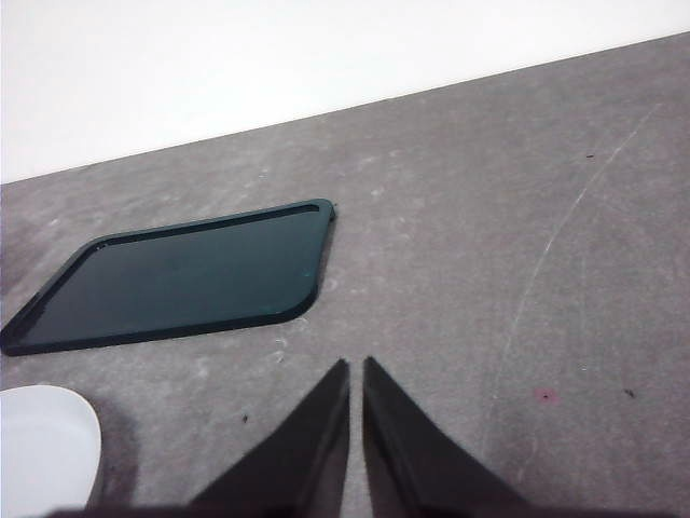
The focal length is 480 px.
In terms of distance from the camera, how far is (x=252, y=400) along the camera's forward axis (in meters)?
0.280

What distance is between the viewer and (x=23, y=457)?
0.282m

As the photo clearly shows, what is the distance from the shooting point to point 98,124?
732 millimetres

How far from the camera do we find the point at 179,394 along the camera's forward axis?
0.982 feet

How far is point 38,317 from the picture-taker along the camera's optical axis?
0.411 metres

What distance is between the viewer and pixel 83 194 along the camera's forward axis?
65.6 cm

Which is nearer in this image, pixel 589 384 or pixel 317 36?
pixel 589 384

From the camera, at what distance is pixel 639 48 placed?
0.603 metres

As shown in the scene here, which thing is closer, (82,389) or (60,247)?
(82,389)

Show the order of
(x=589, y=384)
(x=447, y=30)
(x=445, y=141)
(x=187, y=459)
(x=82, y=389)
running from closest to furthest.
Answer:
(x=589, y=384) → (x=187, y=459) → (x=82, y=389) → (x=445, y=141) → (x=447, y=30)

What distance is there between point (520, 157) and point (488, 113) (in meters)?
0.125

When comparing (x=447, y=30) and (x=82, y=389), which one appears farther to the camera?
(x=447, y=30)

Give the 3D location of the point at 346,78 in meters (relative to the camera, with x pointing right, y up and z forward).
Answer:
(-0.010, 0.246, 0.669)

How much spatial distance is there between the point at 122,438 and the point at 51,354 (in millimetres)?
134

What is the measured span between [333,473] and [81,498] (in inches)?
8.64

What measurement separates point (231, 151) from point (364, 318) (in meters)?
0.427

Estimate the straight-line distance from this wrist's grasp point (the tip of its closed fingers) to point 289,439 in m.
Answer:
0.042

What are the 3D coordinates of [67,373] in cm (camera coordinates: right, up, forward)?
(-20.1, -8.2, 34.3)

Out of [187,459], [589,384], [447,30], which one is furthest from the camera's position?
[447,30]

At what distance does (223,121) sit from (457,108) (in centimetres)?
34.2

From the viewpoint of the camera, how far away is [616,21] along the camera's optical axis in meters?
0.606

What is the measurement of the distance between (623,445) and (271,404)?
0.574 feet

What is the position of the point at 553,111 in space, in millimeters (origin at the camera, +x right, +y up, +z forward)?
(208, 152, 508)

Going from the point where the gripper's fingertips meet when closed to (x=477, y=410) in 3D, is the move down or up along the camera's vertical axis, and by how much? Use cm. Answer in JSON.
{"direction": "down", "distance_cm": 4.5}

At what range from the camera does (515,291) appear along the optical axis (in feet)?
0.987

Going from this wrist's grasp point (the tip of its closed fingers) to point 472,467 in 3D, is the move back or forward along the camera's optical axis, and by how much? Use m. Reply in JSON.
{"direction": "back", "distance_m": 0.048}

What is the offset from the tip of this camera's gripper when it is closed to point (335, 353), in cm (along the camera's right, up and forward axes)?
(-1.2, -2.9, 17.2)
